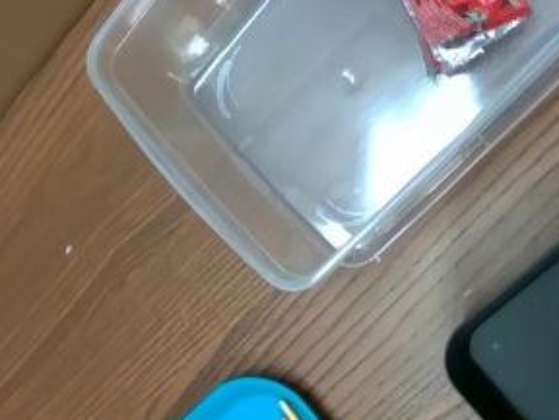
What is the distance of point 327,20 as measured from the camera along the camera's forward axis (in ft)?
1.358

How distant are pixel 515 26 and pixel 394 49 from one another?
72 millimetres

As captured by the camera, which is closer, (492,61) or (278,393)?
(492,61)

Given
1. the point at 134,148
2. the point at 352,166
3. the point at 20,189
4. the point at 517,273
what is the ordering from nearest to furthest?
the point at 517,273
the point at 352,166
the point at 134,148
the point at 20,189

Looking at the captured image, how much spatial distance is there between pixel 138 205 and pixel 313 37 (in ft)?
0.576

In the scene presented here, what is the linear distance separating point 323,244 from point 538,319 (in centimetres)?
14.1

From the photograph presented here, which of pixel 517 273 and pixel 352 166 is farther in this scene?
pixel 352 166

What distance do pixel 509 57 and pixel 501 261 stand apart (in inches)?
4.80

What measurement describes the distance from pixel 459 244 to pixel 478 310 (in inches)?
1.65

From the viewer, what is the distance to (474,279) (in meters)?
0.381

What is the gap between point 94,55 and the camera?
1.169 ft

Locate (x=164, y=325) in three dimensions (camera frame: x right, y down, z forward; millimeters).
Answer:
(-84, 85, 461)

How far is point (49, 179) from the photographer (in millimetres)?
501

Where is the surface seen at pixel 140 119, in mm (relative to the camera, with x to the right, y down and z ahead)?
(-77, -50, 355)

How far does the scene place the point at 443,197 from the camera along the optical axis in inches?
15.34

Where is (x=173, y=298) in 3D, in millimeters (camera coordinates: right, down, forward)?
(-76, 64, 458)

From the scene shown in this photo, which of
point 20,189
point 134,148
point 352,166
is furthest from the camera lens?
point 20,189

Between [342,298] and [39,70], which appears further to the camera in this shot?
[39,70]

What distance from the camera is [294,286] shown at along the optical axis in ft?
1.034

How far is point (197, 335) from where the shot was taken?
0.451m

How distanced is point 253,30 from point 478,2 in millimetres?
150

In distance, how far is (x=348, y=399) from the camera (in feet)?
1.340

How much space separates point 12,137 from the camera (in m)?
0.514
